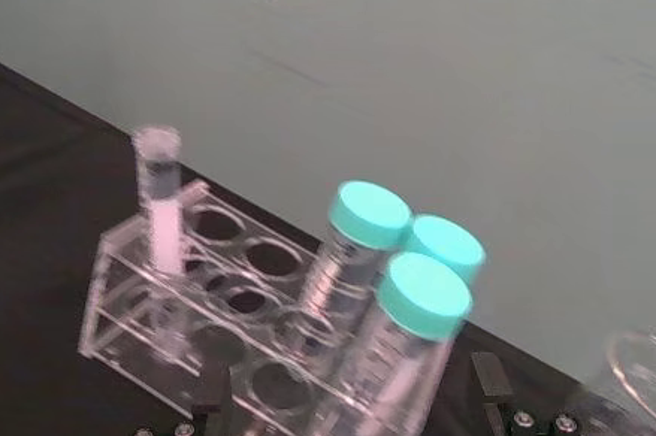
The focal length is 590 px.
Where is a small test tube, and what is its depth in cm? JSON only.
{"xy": [154, 141], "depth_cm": 24.5}
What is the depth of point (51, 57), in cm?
92.3
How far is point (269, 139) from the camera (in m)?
0.837
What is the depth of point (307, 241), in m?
0.445
